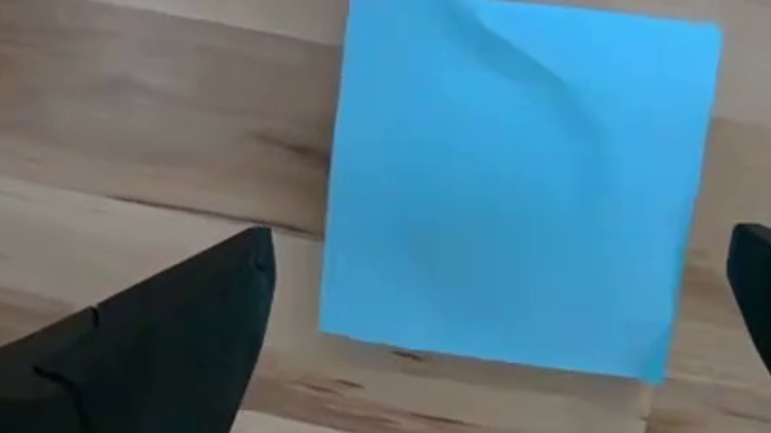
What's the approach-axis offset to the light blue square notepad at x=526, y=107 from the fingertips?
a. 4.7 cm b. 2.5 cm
b. 2.5 cm
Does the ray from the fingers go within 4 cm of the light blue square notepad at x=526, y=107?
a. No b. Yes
b. Yes
